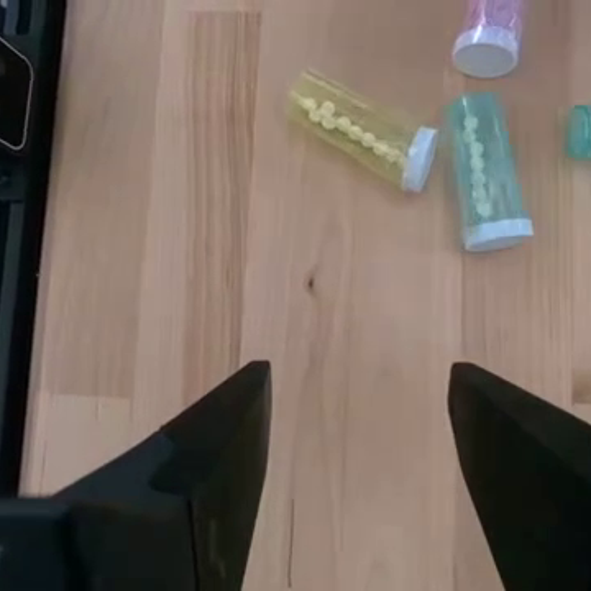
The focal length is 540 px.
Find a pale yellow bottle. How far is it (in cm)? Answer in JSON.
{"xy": [371, 132], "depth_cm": 23.2}
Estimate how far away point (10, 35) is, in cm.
24.4
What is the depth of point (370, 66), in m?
0.240
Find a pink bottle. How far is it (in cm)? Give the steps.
Position in the image: (488, 40)
Opposite edges: (460, 34), (519, 40)
Span in pixels = sqrt((519 - 460)**2 + (40 - 34)**2) = 59 px
True span ~ 2.5 cm
Depth = focal length * true span / span in pixels = 540 * 2.5 / 59 = 22.9 cm
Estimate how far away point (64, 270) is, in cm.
23.8
